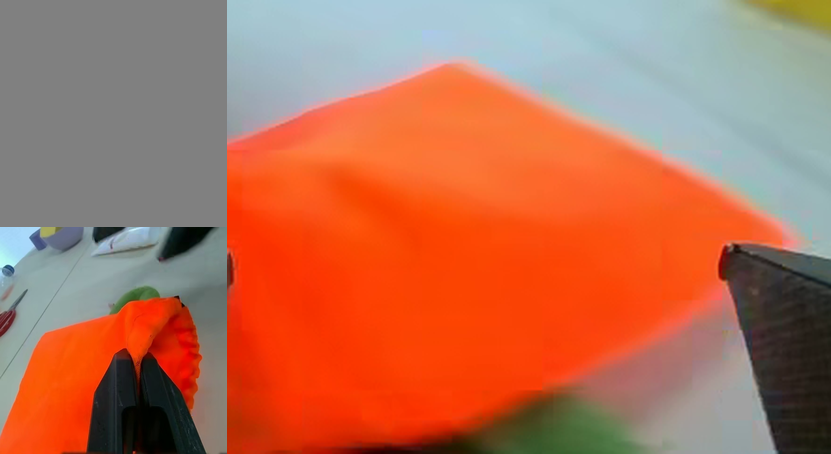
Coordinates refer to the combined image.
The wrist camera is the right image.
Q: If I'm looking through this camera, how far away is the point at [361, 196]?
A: 18.9 cm
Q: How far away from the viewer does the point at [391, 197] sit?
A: 19.3 cm
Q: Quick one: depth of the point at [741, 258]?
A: 10.6 cm
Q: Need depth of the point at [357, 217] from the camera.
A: 18.5 cm
